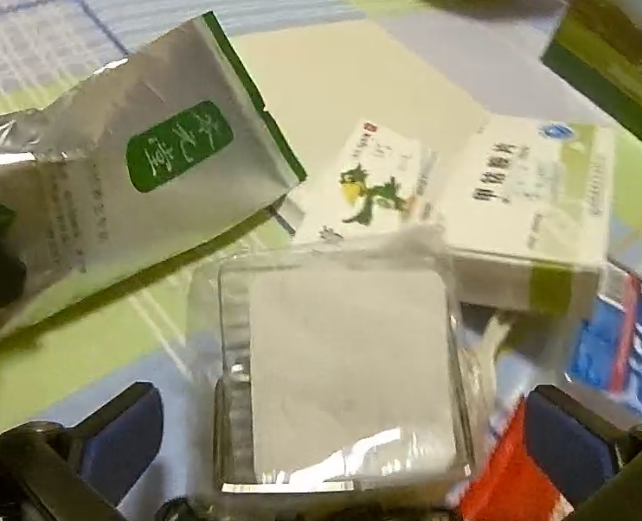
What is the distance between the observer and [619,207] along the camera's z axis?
1.092 ft

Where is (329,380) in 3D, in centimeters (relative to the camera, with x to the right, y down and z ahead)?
(0.2, 2.4, 13.0)

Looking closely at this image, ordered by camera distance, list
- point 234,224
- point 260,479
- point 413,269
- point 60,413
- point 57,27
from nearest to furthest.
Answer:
1. point 260,479
2. point 413,269
3. point 60,413
4. point 234,224
5. point 57,27

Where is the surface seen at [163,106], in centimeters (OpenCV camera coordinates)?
(-4.7, -4.6, 18.7)

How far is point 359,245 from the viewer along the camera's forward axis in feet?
0.47

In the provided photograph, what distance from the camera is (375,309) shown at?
0.454ft

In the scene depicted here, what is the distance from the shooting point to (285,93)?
1.005 ft

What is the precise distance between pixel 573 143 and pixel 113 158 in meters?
0.20

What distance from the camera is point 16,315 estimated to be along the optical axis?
17.1cm

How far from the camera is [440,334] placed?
0.460ft

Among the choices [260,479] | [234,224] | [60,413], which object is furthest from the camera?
[234,224]

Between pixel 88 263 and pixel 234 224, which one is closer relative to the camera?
pixel 88 263

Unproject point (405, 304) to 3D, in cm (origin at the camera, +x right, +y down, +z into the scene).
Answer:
(1.8, 1.0, 14.0)

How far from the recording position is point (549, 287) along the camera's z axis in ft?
0.69

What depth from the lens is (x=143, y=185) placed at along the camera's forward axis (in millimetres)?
189

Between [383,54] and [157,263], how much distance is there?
213mm

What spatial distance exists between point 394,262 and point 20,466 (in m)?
0.09

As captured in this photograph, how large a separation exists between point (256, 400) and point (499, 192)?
15.6 centimetres

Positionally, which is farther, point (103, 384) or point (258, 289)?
point (103, 384)

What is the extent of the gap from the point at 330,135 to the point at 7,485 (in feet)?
0.78

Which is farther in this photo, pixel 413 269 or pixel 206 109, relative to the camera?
pixel 206 109

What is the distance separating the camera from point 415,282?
14.1 cm

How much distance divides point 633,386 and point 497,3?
389mm
